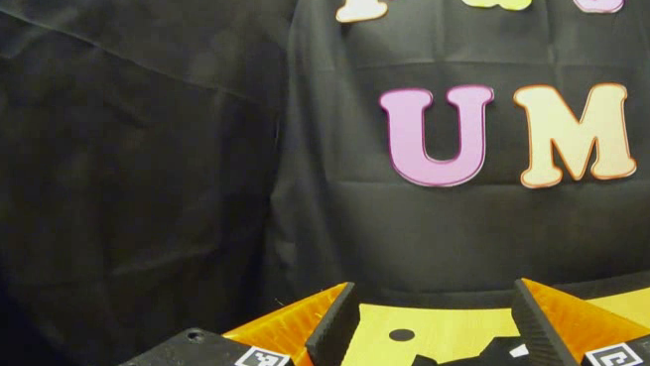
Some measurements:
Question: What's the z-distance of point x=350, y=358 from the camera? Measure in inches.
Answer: 19.1 inches from the camera.

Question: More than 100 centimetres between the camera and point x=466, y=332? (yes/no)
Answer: no

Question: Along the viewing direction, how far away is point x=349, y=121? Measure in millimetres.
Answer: Around 852 millimetres.

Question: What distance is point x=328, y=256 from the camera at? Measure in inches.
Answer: I'd say 35.7 inches.

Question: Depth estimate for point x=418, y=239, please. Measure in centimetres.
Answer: The camera is 78.1 centimetres from point x=418, y=239.

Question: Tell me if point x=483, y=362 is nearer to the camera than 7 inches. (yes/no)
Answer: no

